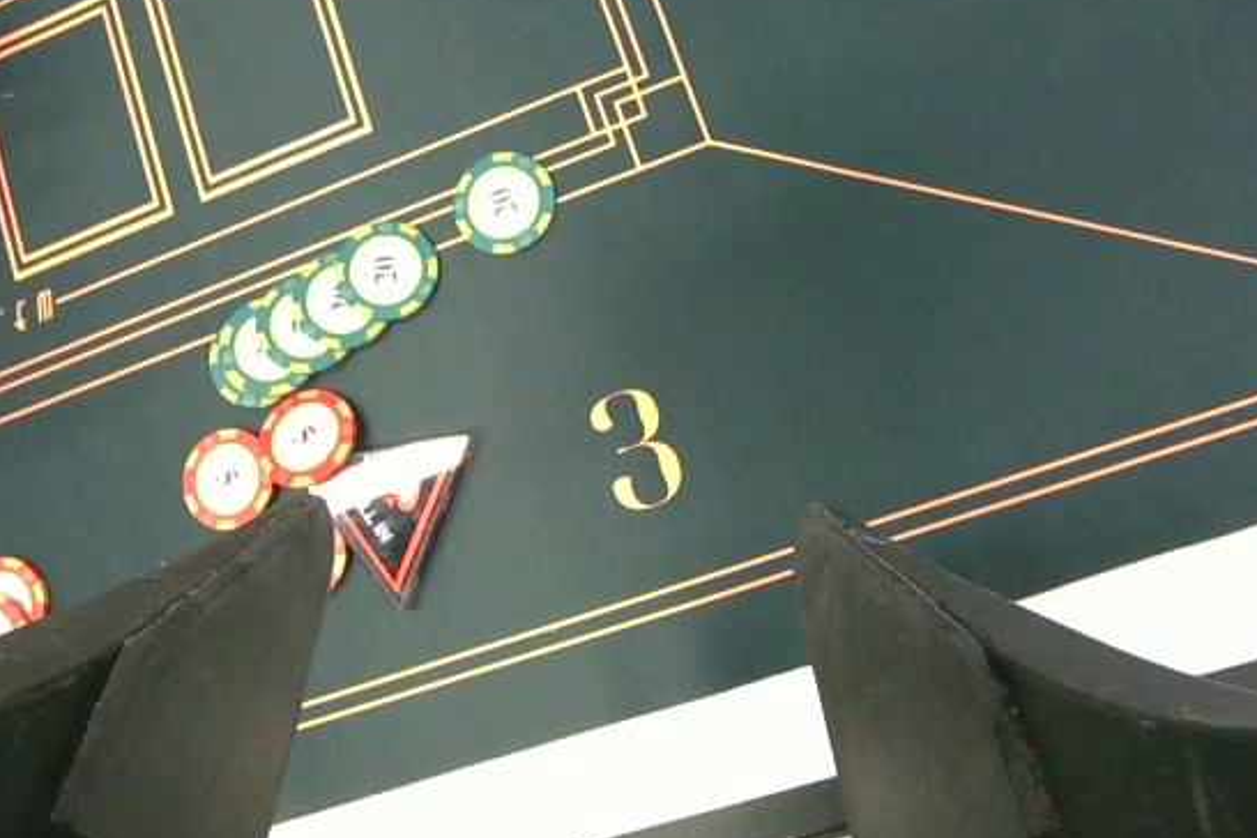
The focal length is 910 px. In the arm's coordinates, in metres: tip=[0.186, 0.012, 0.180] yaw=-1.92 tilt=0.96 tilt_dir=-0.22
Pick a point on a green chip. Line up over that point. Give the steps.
Green chip: pixel (505, 201)
Going straight down, the gripper lands at: (659, 494)
Offset right in the image ~ -0.058 m
Offset up in the image ~ 0.111 m
Image right, in the arm's axes = (cos(yaw), sin(yaw)) = (cos(-1.92), sin(-1.92)) = (-0.342, -0.940)
Image up, in the arm's axes = (-sin(yaw), cos(yaw)) = (0.940, -0.342)
Move = offset right * image right + offset up * image up = -0.058 * (-0.342, -0.940) + 0.111 * (0.940, -0.342) = (0.124, 0.017) m
Target = tip + move = (0.186, 0.012) + (0.124, 0.017) = (0.310, 0.029) m
Distance to move = sqrt(0.124**2 + 0.017**2) = 0.125 m
Lined up before the move (within 0.02 m)? 0.125 >= 0.02, so no
